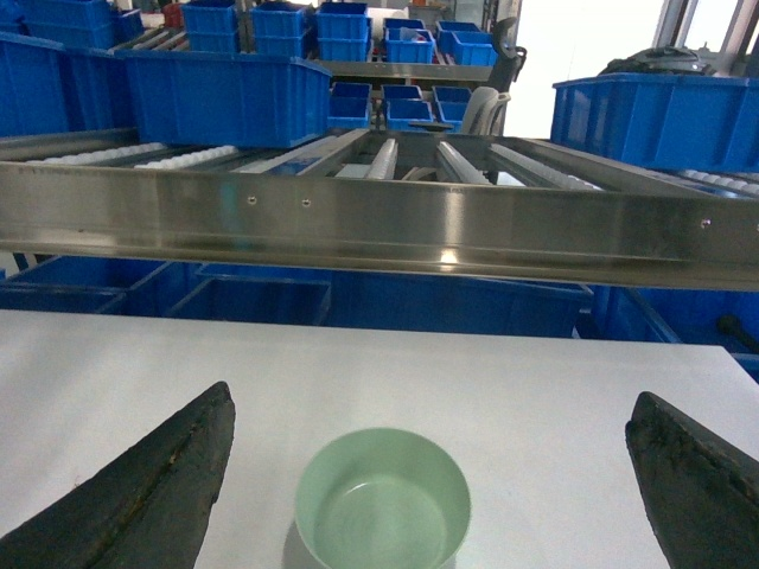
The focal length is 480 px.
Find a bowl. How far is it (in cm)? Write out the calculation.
Pixel: (382, 498)
Edge pixels: (295, 498), (470, 498)
Span in the image = 470 - 295 = 175 px
True span ≈ 12.2 cm
Depth = focal length · true span / span in the image = 480 · 12.2 / 175 = 33.5 cm
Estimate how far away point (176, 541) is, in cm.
7.9
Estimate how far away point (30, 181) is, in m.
0.50
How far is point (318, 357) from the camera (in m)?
0.52
